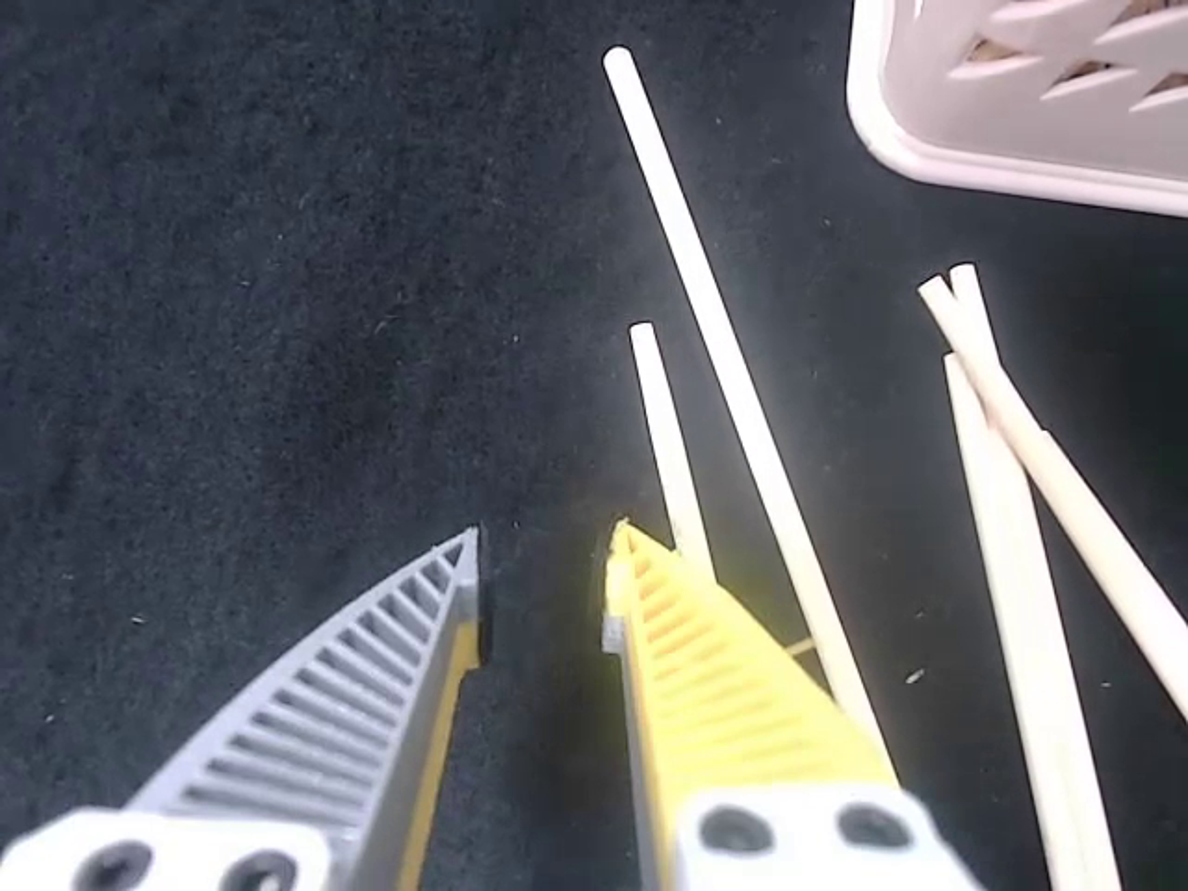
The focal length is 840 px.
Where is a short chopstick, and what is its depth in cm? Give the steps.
Location: (667, 437)
Edge pixels: (639, 323), (695, 560)
Size in the image = √((695 - 639)² + (560 - 323)²) = 244 px
Actual size ≈ 4.6 cm
Depth = focal length · actual size / size in the image = 840 · 4.6 / 244 = 15.8 cm
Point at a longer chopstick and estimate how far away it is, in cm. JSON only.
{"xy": [724, 372], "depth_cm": 16.2}
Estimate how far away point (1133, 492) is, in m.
0.158
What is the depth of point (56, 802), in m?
0.147
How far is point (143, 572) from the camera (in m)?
0.155
